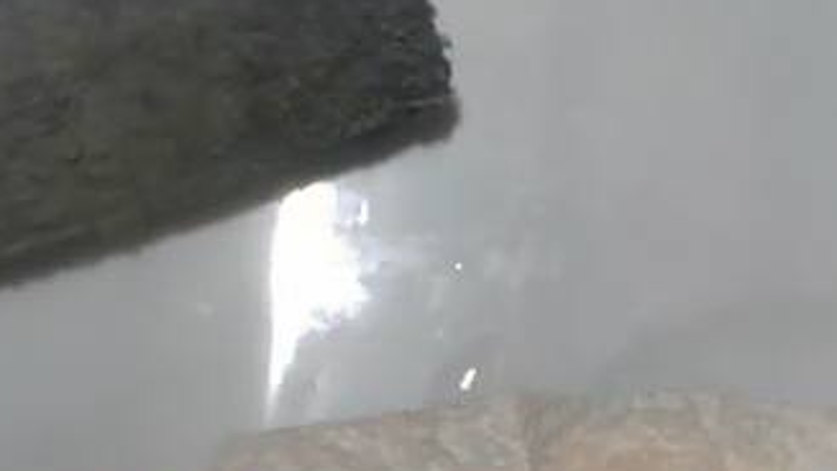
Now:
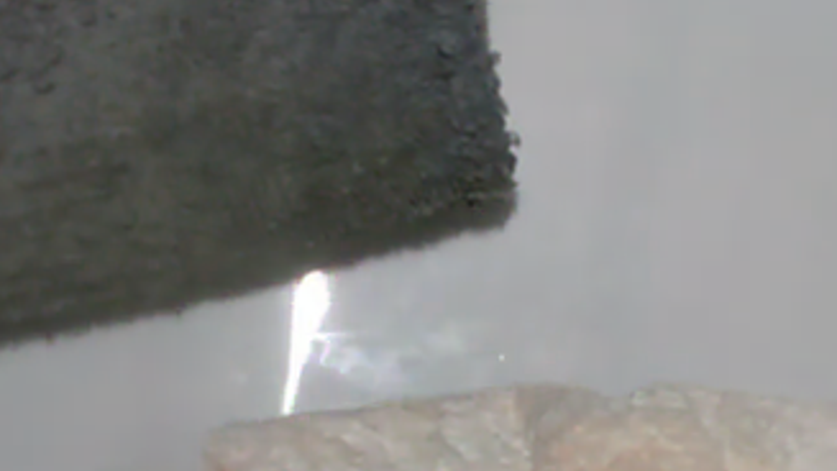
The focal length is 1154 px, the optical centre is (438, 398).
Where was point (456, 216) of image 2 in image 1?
[398, 125]
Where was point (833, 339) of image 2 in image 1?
[780, 218]
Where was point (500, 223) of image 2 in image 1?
[443, 130]
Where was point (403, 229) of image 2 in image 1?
[350, 146]
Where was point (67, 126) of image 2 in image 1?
[8, 65]
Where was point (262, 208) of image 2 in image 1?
[205, 131]
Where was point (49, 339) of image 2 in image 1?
[17, 282]
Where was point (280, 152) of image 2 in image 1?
[217, 73]
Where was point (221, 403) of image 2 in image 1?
[188, 331]
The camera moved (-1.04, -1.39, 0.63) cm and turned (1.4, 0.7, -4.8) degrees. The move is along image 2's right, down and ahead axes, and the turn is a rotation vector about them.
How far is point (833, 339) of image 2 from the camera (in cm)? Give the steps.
In image 1: (780, 218)
Lens distortion: small
Corrected for the turn = (780, 218) rotated by (-1.4, -0.7, 4.8) degrees = (776, 276)
Parallax in y = 276 − 339 = -63 px
Pixels from centre = 276 − 398 = -122 px
Depth = (focal length × move down − pixels from centre × move ahead) ÷ parallax = (1154 × (-1.39) − (-122) × 0.63) ÷ (-63) = (-1604.06 − (-76.86)) ÷ (-63) = -1527.2 ÷ (-63) = 24.2 cm
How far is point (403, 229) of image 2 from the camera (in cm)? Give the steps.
In image 1: (350, 146)
Lens distortion: small
Corrected for the turn = (350, 146) rotated by (-1.4, -0.7, 4.8) degrees = (356, 168)
Parallax in y = 168 − 229 = -61 px
Pixels from centre = 168 − 398 = -230 px
Depth = (focal length × move down − pixels from centre × move ahead) ÷ parallax = (1154 × (-1.39) − (-230) × 0.63) ÷ (-61) = (-1604.06 − (-144.9)) ÷ (-61) = -1459.16 ÷ (-61) = 23.9 cm
